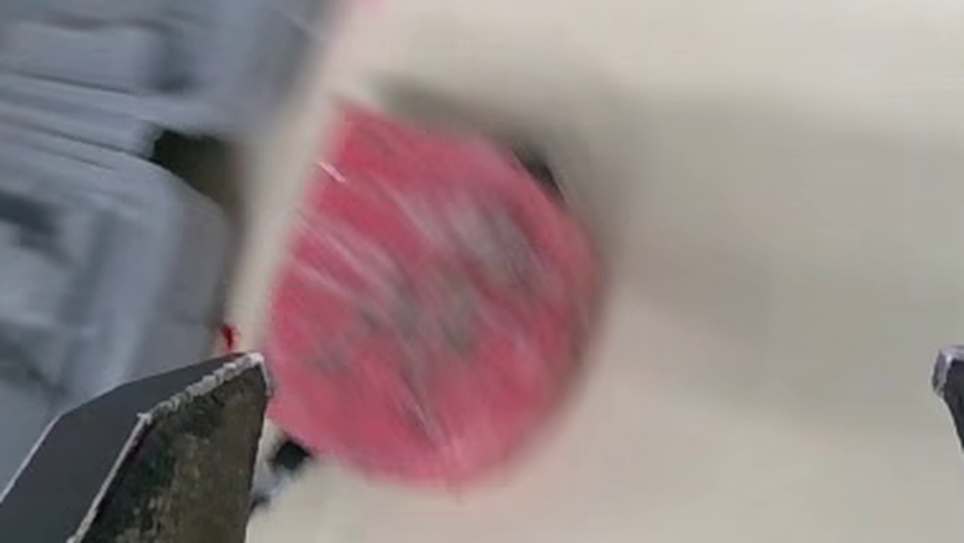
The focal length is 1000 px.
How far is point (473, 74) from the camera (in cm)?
19.6
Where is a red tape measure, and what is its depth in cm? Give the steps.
Position in the image: (432, 326)
Endpoints: (375, 476), (490, 142)
Apparent size = √((490 - 375)² + (476 - 142)²) = 353 px
True size ≈ 6.1 cm
Distance from the camera = focal length · true size / apparent size = 1000 · 6.1 / 353 = 17.3 cm
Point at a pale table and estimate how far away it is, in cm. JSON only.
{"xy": [914, 69], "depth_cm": 15.2}
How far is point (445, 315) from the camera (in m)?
0.171
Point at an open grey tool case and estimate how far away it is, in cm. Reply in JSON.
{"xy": [1, 100], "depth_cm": 25.1}
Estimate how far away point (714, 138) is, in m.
0.168
